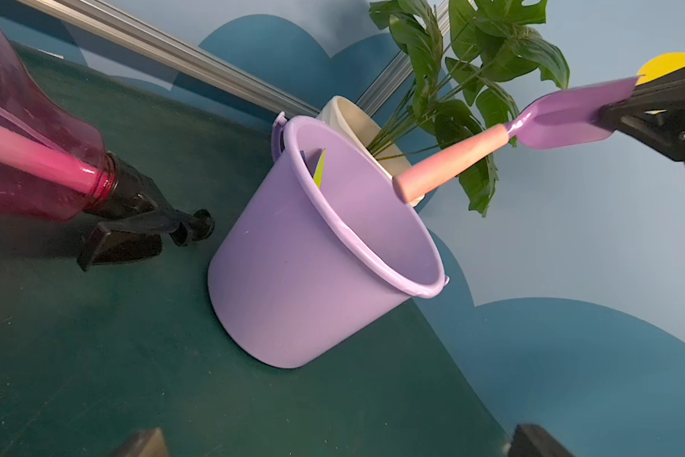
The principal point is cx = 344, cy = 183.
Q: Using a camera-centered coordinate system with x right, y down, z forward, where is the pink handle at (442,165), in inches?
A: (3.1, -1.4, 11.3)
